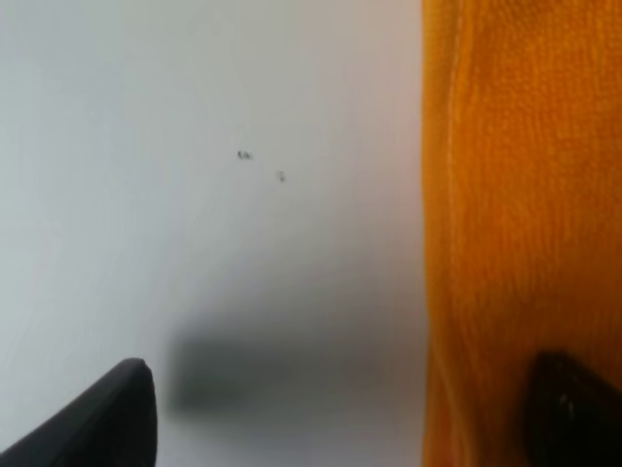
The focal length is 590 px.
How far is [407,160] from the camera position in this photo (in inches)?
4.74

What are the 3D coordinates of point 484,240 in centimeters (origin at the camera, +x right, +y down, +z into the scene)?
(3.3, 0.2, 11.1)

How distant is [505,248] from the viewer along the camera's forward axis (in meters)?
0.111

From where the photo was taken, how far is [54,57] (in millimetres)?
116

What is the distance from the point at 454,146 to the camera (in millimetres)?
112

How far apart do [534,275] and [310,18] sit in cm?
6.5

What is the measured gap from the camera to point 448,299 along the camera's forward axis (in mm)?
114

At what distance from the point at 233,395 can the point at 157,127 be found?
0.193 feet

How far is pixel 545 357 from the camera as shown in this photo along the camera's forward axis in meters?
0.109

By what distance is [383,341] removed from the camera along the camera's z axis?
12.8 centimetres

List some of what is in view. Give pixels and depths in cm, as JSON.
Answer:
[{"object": "towel", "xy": [515, 195], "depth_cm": 11.0}]

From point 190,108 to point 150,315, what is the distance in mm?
44

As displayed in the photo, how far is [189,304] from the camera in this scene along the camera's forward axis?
0.411 feet

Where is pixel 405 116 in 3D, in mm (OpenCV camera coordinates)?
(19, -23, 119)

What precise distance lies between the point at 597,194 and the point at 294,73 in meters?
0.061
